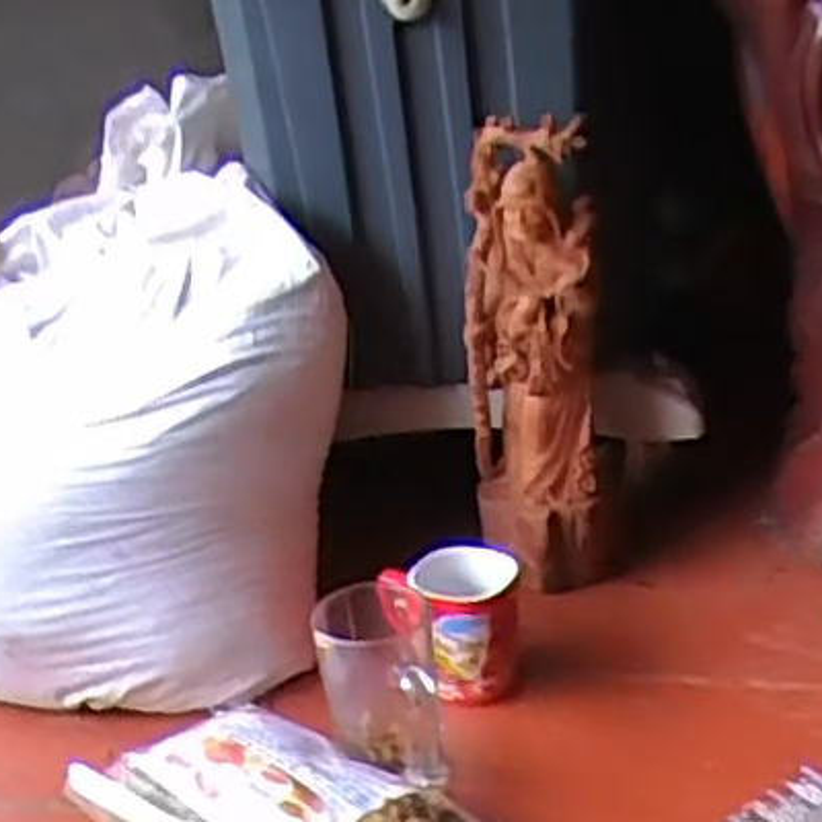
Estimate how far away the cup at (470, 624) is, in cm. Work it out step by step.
Edge pixels: (462, 543), (462, 704)
True size ≈ 11.6 cm
Apparent size = 704 − 543 = 161 px
Focal length ≈ 1250 px
Distance from the camera = focal length × true size ÷ apparent size = 1250 × 11.6 ÷ 161 = 90.1 cm
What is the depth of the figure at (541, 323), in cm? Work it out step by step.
Edge pixels: (529, 126), (541, 592)
True size ≈ 37.7 cm
Apparent size = √((541 − 529)² + (592 − 126)²) = 466 px
Distance from the camera = focal length × true size ÷ apparent size = 1250 × 37.7 ÷ 466 = 101.1 cm
